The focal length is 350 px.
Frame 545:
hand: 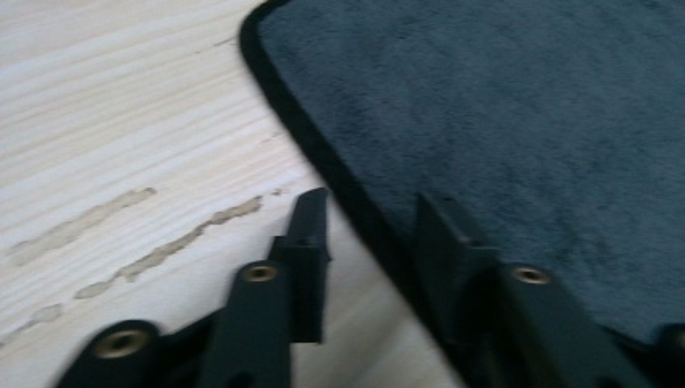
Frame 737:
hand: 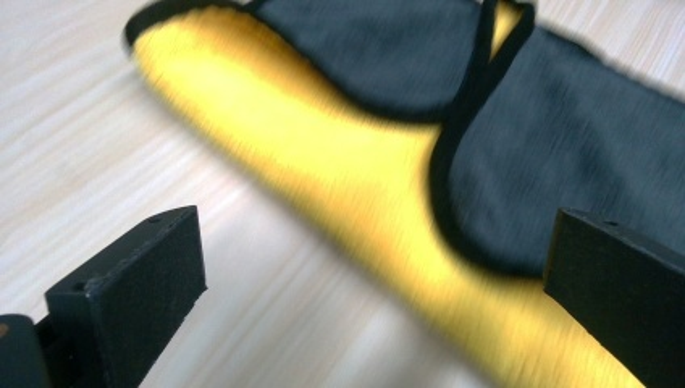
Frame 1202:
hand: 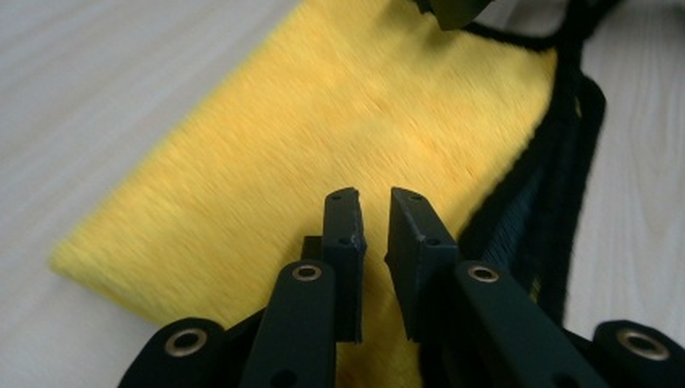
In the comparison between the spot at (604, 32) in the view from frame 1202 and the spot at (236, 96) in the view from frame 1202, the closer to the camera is the spot at (236, 96) in the view from frame 1202.
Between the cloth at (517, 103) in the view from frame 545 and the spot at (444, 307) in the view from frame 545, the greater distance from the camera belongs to the cloth at (517, 103) in the view from frame 545.
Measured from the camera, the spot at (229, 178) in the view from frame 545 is 123 mm away.
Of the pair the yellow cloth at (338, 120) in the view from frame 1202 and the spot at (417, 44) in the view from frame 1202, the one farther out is the spot at (417, 44) in the view from frame 1202.
